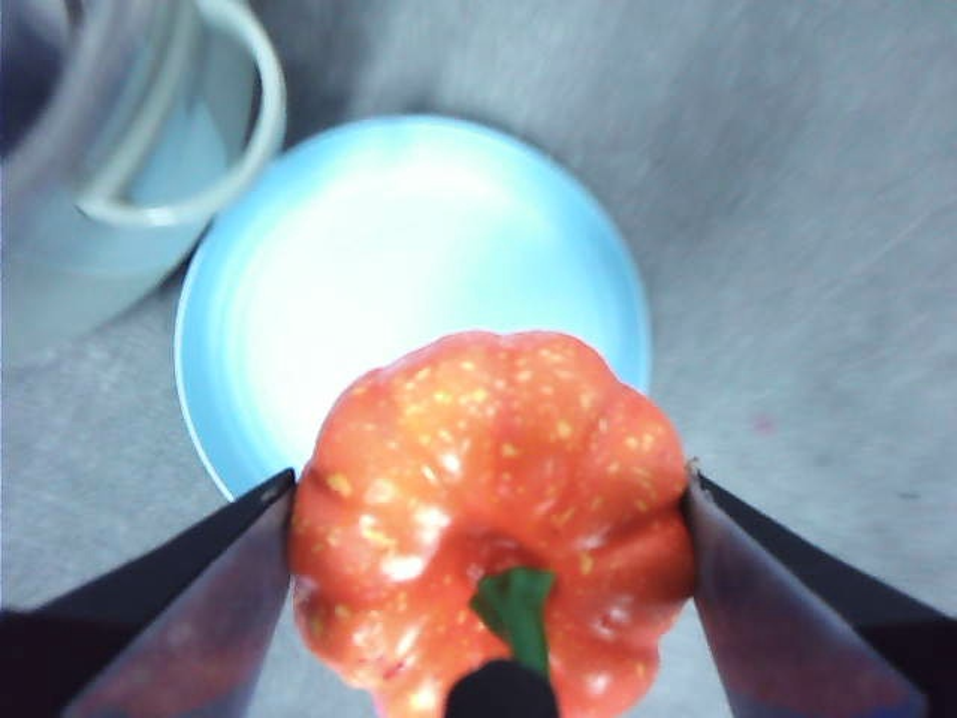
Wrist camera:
Which way is the plate at (417, 284), left or right of the gripper jaws?
left
Along the approach vector, what's the offset from the TCP to the plate at (417, 284)? (in centimetres)
around 18.6 centimetres
depth from camera for the pumpkin at (492, 516)
(in centimetres)
around 10.5 centimetres
